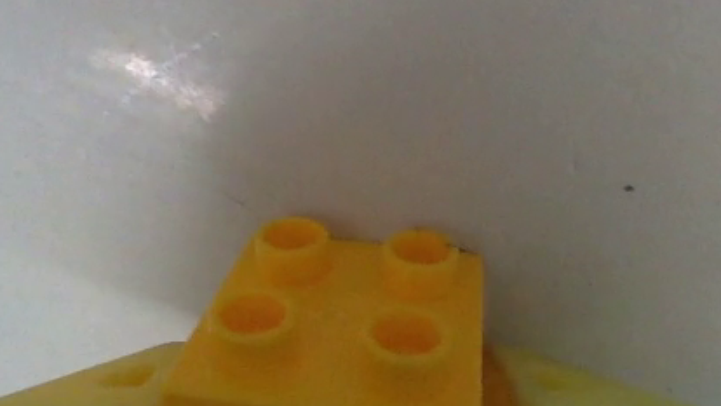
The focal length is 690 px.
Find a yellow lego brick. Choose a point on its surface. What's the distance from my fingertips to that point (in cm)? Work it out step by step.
Where the fingertips would meet: pixel (344, 377), depth ≈ 9.4 cm
Yellow lego brick: pixel (324, 384), depth ≈ 6.9 cm
Ahead = object depth - fingertip depth = 6.9 - 9.4 = -2.5 cm
Right of the fingertips ≈ -0.2 cm
Down from the fingertips ≈ -0.8 cm
Straight-line distance = √(ahead² + right² + down²) = √((-2.5)² + (-0.2)² + (-0.8)²) = 2.6 cm
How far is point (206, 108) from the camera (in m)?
0.091
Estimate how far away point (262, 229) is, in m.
0.088
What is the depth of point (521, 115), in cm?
8.2
